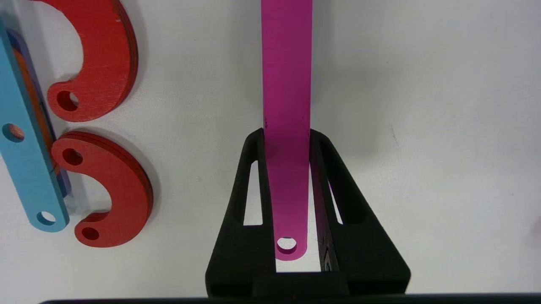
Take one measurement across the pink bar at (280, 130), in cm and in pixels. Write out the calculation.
Physical size ≈ 1.9 cm
Endpoints: (263, 130), (310, 130)
Apparent size = 310 - 263 = 47 px
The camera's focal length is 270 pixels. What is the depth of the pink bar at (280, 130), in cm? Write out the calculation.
Depth = focal length * physical size / apparent size = 270 * 1.9 / 47 = 10.9 cm
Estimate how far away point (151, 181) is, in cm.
15.1
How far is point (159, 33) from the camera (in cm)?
12.0
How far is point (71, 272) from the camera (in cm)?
18.1
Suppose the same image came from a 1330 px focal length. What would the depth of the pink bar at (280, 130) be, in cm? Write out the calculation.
Depth = focal length * physical size / apparent size = 1330 * 1.9 / 47 = 53.8 cm
